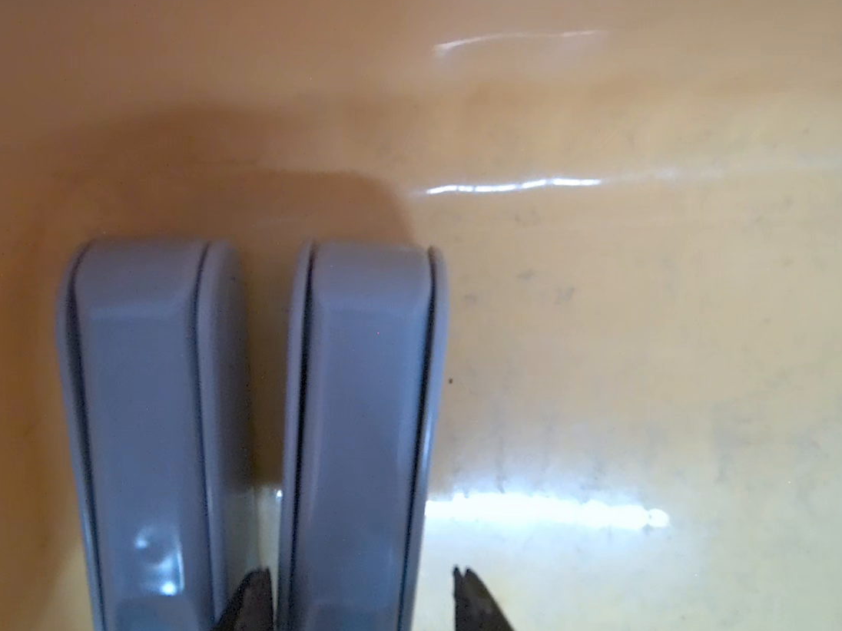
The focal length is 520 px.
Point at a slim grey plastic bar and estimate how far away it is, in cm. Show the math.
Position in the image: (367, 322)
Opposite edges: (281, 509), (424, 517)
Size in pixels = sqrt((424 - 281)^2 + (517 - 509)^2) = 143 px
True size: about 2.6 cm
Depth = focal length * true size / size in pixels = 520 * 2.6 / 143 = 9.5 cm
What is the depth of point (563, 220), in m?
0.114
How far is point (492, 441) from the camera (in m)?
0.126
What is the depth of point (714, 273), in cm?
11.8
